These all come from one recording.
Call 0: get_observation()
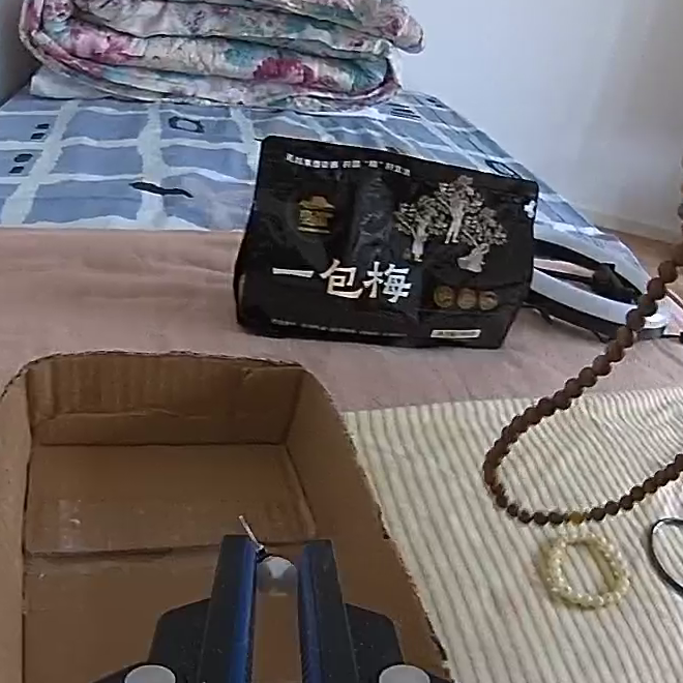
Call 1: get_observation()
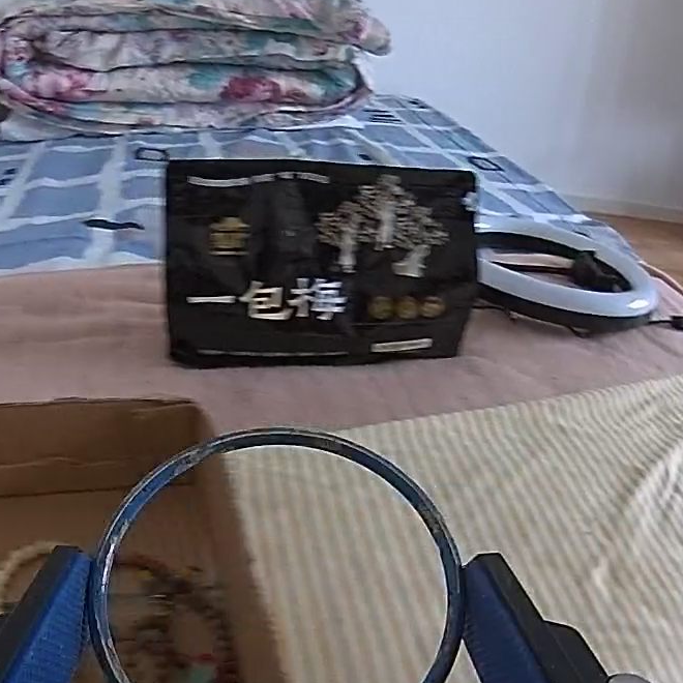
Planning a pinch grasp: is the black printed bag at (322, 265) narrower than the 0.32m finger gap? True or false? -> true
